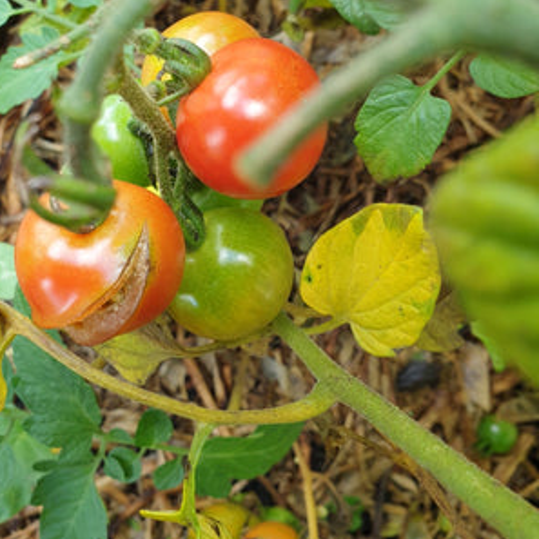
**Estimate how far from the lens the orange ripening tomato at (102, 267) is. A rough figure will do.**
roughly 29 cm

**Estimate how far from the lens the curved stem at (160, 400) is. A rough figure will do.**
roughly 31 cm

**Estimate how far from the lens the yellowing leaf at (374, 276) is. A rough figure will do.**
roughly 31 cm

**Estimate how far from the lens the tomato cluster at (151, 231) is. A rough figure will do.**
roughly 29 cm

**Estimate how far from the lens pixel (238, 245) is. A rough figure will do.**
roughly 33 cm

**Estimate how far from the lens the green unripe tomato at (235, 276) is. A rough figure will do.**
roughly 33 cm

